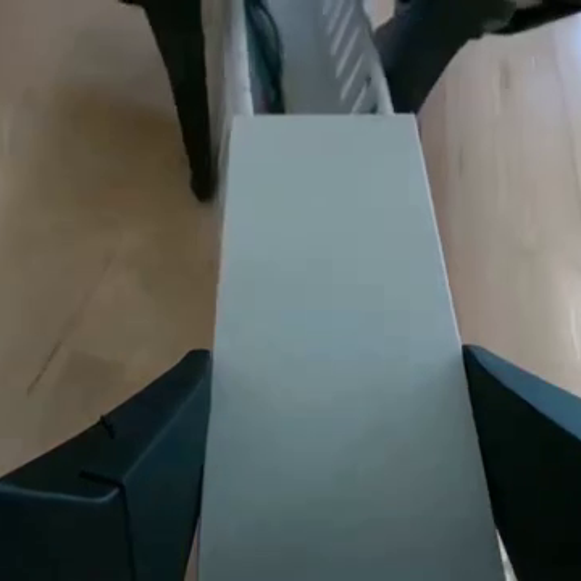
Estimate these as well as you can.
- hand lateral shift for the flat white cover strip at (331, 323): left 0.006 m
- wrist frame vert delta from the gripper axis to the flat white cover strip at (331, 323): up 0.014 m
